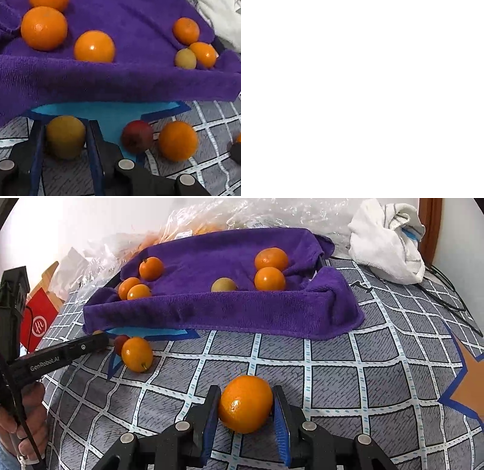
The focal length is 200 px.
what is distance between the towel-lined tray near (85, 76) and the yellowish fruit near (66, 137)
I need it in cm. -> 4.3
what is distance between pixel (138, 153) and pixel (82, 138)
I need it in cm. -> 5.2
what is distance between pixel (55, 171) and pixel (223, 33)
I need it in cm. -> 38.5
what is distance between pixel (147, 129) and pixel (214, 74)
I need it in cm. -> 11.2
How far is the yellowish fruit near (66, 137) from where the picture was taken in cm? -> 10.7
Under 8.2 cm from the camera, pixel (138, 153)? -> No
i need the depth for the towel-lined tray near (85, 76)
I need it in cm. -> 13.0
Pick the nearer of pixel (147, 129) and pixel (214, 74). -> pixel (147, 129)
